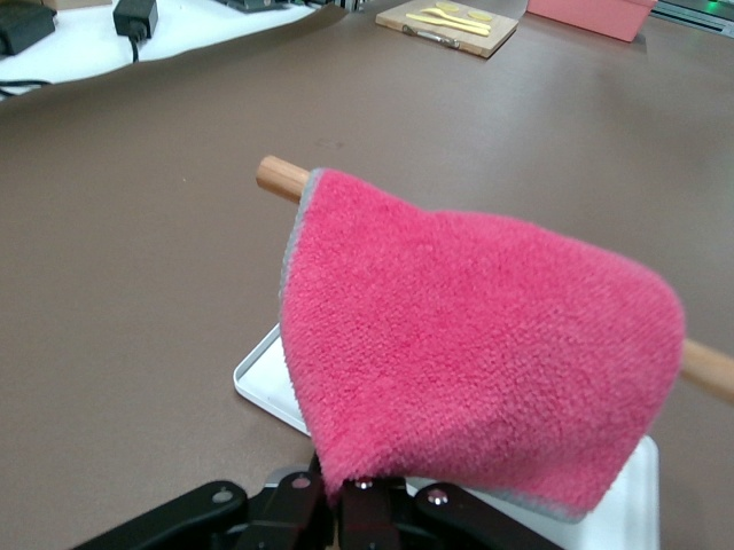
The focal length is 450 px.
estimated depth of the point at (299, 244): 14 cm
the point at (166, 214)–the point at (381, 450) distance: 31 cm
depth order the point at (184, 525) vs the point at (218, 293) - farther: The point at (218, 293)
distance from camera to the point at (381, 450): 12 cm
